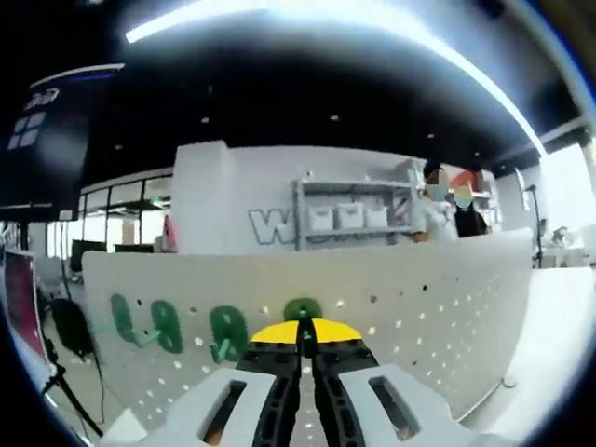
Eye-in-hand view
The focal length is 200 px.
Point (318, 220) and point (254, 338): which one is nearer to the camera? Answer in JSON. -> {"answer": "point (254, 338)"}
Of the two, point (400, 180) and point (243, 319), which is closest to the camera? Answer in JSON. -> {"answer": "point (243, 319)"}
Report the depth value at point (446, 248). Report lengths in centimetres. Answer in JSON. -> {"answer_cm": 14.4}
What's the depth of point (373, 308) in this frame, in centimetres? Answer in JSON. -> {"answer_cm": 13.0}
Check whether the distance from the camera to point (275, 174) exceeds 600 centimetres. Answer in JSON. -> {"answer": false}
